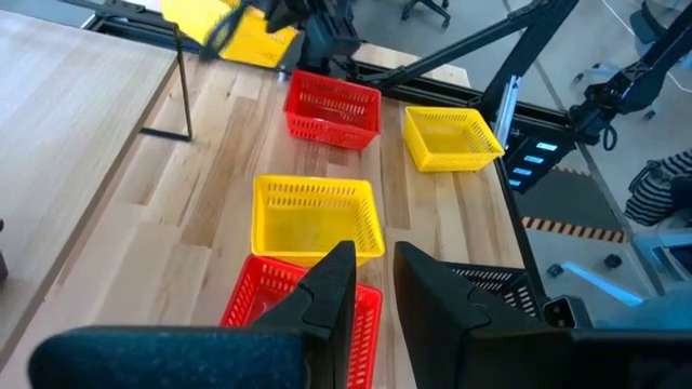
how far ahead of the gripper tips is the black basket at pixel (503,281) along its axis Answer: 31.0 cm
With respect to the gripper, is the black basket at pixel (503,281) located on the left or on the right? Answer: right
